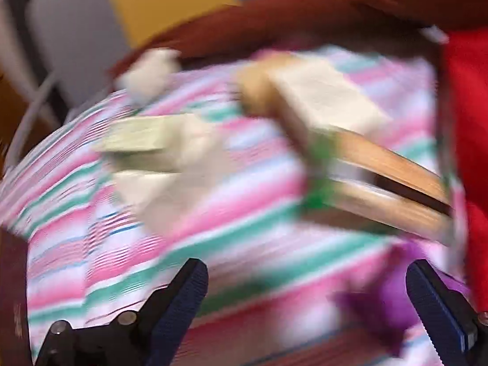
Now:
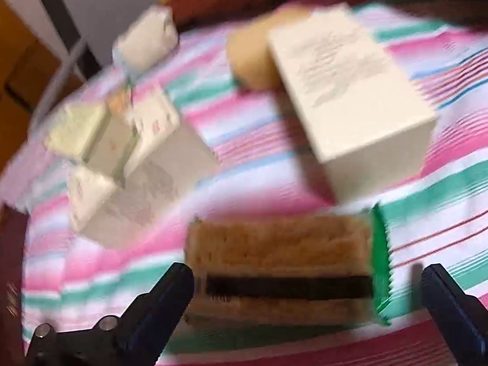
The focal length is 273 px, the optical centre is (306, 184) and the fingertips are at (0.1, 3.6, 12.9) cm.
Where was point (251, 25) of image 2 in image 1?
[241, 66]
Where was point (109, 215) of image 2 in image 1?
[162, 200]
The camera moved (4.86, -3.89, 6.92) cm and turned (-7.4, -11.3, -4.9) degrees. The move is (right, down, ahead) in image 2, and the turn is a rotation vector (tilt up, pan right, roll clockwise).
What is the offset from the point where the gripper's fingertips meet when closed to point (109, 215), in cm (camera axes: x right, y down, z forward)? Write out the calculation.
In image 1: (162, 200)
Lens distortion: too large to triangulate
Estimated depth: about 14.0 cm
Right of the camera: about -12.6 cm
Down from the camera: about 2.0 cm
Offset = (right, down, depth) - fingertips = (-12.6, 2.0, 14.0) - (0.1, 3.6, 12.9) = (-12.7, -1.6, 1.1) cm
Between the fingers? no
